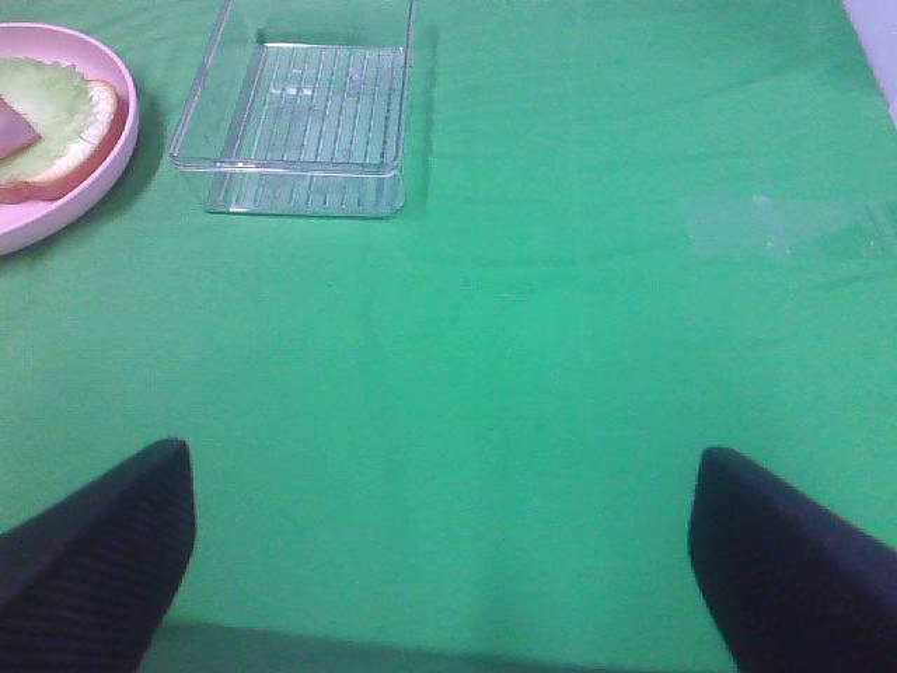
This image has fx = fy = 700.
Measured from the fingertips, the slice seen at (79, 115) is 427 mm away.
